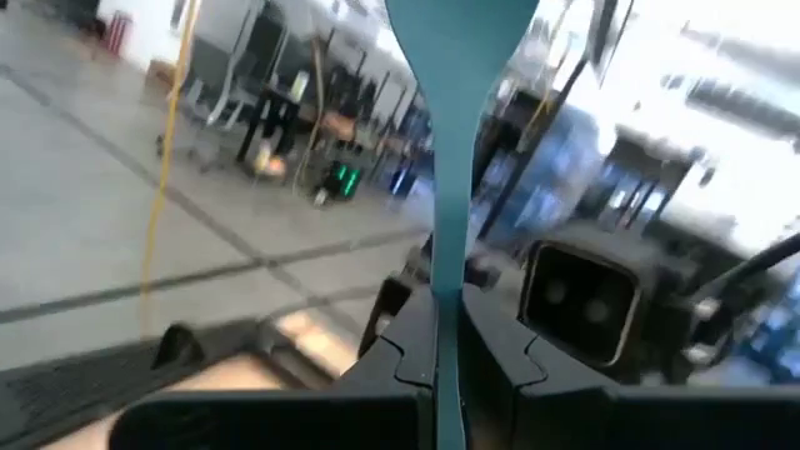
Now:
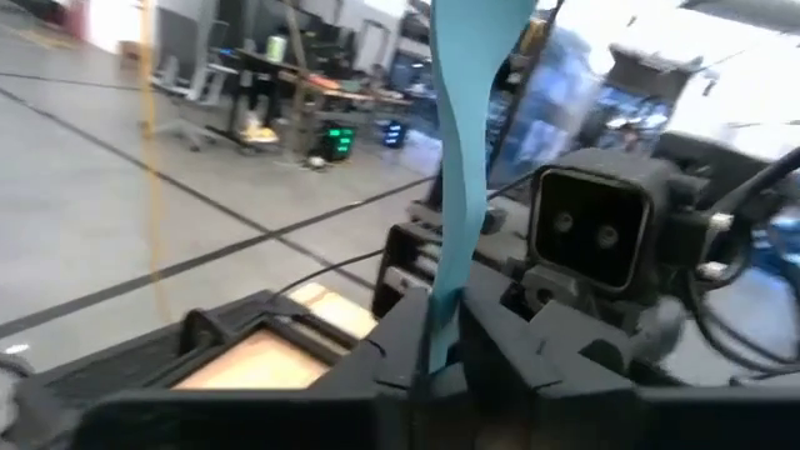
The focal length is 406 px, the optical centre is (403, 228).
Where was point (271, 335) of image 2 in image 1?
[253, 359]
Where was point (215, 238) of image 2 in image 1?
[208, 259]
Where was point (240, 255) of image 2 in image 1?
[230, 280]
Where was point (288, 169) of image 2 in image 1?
[290, 202]
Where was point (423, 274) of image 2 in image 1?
hidden
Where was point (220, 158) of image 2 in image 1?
[227, 182]
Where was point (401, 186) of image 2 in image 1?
[400, 234]
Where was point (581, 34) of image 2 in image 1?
[588, 115]
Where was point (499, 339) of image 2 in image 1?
on the gripper
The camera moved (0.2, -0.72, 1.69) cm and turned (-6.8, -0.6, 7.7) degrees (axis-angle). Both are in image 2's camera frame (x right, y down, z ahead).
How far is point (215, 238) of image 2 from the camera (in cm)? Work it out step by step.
In image 1: (208, 259)
Lens distortion: small
Corrected for the turn = (208, 259) rotated by (6.8, 0.6, -7.7) degrees = (217, 236)
Shift in x = 217 - 215 = 2 px, too small to triangulate
Estimated depth ≈ 244.5 cm
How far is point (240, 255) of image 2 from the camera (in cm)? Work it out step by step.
In image 1: (230, 280)
Lens distortion: small
Corrected for the turn = (230, 280) rotated by (6.8, 0.6, -7.7) degrees = (242, 254)
Shift in x = 242 - 240 = 2 px, too small to triangulate
Estimated depth ≈ 236.2 cm
